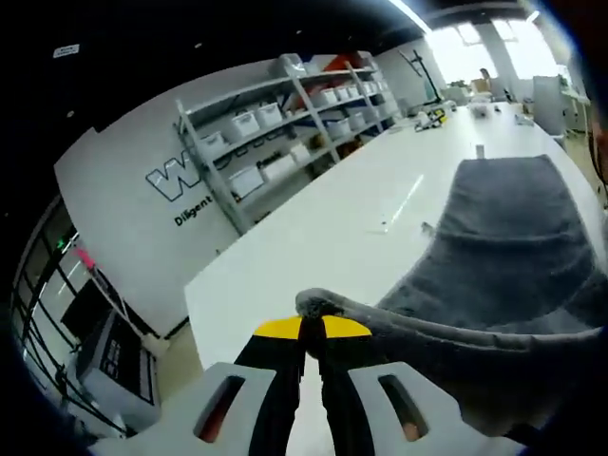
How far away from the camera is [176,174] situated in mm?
1968

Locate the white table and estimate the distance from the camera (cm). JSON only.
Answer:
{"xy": [314, 218], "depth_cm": 63.4}

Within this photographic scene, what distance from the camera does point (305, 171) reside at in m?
3.029

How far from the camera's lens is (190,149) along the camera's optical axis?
2013 millimetres

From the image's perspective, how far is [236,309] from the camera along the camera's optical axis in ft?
1.377

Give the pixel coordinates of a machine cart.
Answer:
(114, 361)

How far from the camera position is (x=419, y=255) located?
11.81 inches

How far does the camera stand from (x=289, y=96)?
2802mm

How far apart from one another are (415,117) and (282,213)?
1718 millimetres

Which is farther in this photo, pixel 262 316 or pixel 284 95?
pixel 284 95

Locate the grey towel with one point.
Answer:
[503,247]

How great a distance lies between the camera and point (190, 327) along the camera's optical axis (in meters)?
1.834

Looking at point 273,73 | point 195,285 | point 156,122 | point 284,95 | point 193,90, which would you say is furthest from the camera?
point 284,95

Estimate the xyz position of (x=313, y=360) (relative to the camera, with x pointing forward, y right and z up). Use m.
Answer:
(0.232, 0.009, -0.182)

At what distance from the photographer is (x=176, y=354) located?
1446mm

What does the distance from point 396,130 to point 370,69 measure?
10.994 feet

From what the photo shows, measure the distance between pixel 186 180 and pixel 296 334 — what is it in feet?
8.246

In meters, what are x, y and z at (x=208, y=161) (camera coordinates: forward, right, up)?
(1.634, -0.912, 0.614)

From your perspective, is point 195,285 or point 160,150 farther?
point 160,150

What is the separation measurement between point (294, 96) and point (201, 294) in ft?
10.945
